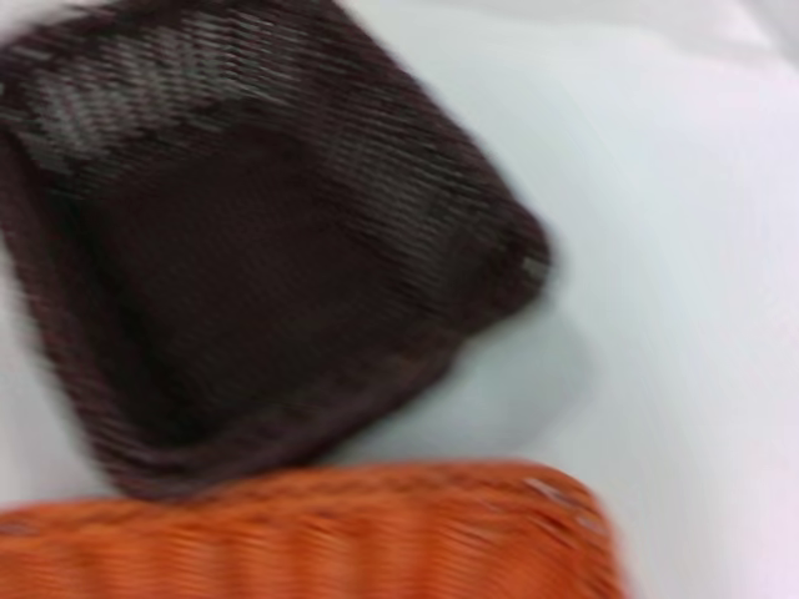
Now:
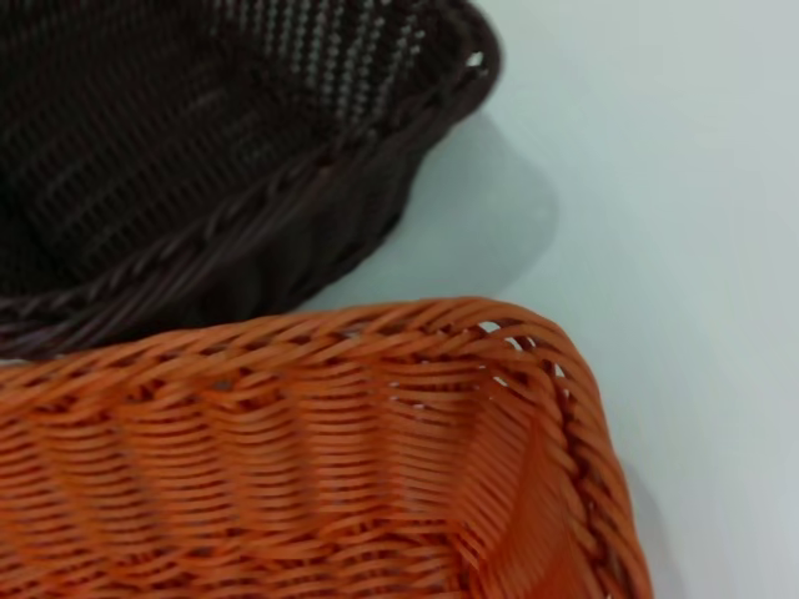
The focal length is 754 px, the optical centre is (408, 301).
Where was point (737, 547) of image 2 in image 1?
out of view
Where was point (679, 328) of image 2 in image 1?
[687, 494]
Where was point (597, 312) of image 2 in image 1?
[615, 469]
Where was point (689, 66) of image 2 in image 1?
[721, 241]
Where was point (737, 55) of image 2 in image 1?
[765, 235]
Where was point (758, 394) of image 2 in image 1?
[750, 565]
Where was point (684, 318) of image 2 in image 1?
[693, 485]
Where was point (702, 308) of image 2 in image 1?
[709, 477]
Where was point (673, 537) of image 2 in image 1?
out of view
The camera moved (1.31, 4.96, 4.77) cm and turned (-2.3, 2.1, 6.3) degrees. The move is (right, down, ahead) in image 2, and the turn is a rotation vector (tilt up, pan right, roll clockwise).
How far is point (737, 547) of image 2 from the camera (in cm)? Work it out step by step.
Same point in image 1: out of view, so can't triangulate
Depth by eye ≈ 27.0 cm
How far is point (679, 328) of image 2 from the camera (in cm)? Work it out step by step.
Same point in image 1: (687, 494)
Lens distortion: small
Without the rotation = (687, 494) rotated by (2.3, -2.1, -6.3) degrees = (671, 430)
Parallax in y = 430 - 328 = 102 px
Pixels from centre = 430 - 301 = 129 px
Depth = (focal length · move down - pixels from centre · move ahead) / parallax = (754 · 4.96 - 129 · 4.77) / 102 = (3739.84 - 615.33) / 102 = 3124.51 / 102 = 30.6 cm
